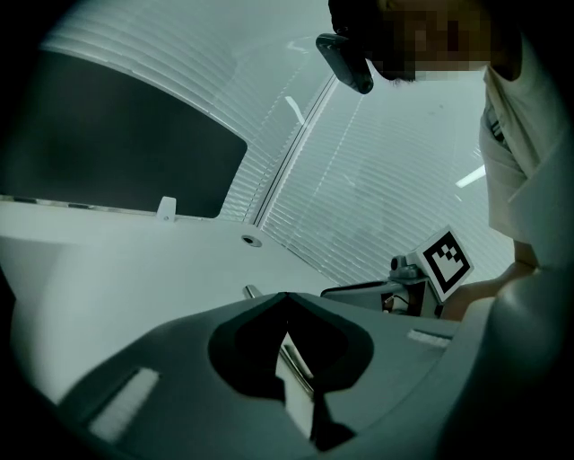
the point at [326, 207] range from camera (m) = 0.502
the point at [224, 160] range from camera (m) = 0.329
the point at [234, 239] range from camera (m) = 0.371
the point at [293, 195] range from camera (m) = 0.562
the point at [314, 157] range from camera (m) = 0.530
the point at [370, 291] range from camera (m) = 0.131
